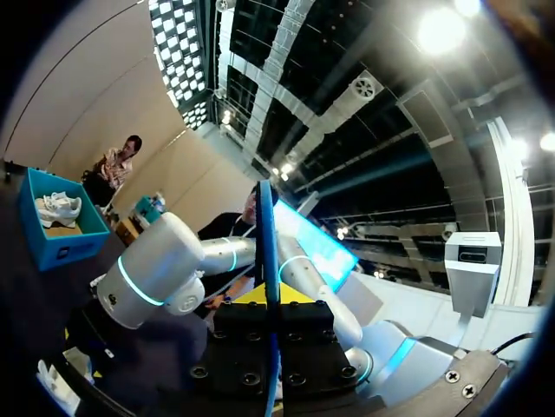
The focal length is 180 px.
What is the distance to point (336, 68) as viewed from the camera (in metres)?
2.653

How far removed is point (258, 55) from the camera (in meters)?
3.237

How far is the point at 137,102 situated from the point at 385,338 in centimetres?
275.7

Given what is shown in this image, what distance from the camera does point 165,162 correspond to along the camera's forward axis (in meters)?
2.200

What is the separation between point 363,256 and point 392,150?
15.919ft

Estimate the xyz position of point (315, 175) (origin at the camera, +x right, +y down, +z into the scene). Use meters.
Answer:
(1.342, -1.283, 6.051)

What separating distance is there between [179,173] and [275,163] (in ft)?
16.910

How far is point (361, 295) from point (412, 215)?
341.8 centimetres

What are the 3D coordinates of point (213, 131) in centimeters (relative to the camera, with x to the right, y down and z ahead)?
(-266.9, -349.8, 705.3)

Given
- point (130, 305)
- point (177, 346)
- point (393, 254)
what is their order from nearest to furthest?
point (130, 305), point (177, 346), point (393, 254)

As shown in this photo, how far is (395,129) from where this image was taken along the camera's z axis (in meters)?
2.970

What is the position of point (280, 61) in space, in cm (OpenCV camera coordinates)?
(10.9, -341.8, 310.2)

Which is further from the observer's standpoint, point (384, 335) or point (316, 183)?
point (316, 183)

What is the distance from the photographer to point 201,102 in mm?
5567

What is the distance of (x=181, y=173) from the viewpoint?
2.210 meters

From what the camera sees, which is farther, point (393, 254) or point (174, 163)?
point (393, 254)

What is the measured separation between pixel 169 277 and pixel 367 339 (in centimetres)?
56.0

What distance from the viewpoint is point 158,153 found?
2.208 metres

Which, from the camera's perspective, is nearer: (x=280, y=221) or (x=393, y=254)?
(x=280, y=221)

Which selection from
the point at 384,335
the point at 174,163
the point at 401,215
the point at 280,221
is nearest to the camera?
the point at 384,335

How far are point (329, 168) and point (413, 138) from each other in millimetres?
2887

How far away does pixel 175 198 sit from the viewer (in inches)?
83.68

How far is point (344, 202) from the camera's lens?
603.6 centimetres
